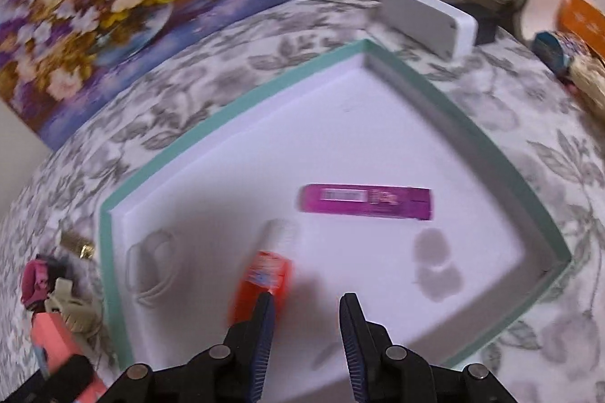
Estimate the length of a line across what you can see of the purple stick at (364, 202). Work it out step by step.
Physical size ≈ 1.9 cm
Endpoints: (364, 216), (366, 185)
Size in the image = √((366 - 364)² + (216 - 185)²) = 31 px
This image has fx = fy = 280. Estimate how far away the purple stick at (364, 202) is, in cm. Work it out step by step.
Distance = focal length × physical size / size in the image = 280 × 1.9 / 31 = 17.2 cm
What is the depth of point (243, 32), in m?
0.30
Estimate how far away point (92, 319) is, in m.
0.21
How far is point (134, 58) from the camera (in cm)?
32.1
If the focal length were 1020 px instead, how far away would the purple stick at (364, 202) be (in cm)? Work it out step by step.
Distance = focal length × physical size / size in the image = 1020 × 1.9 / 31 = 62.5 cm
